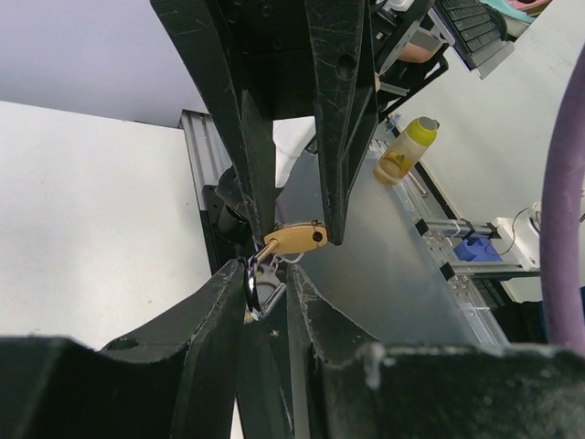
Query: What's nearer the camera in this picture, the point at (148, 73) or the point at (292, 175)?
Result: the point at (148, 73)
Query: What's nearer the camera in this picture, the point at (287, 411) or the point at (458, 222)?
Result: the point at (287, 411)
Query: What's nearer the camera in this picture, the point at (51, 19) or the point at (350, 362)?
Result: the point at (350, 362)
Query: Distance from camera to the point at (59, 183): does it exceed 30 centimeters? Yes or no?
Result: yes
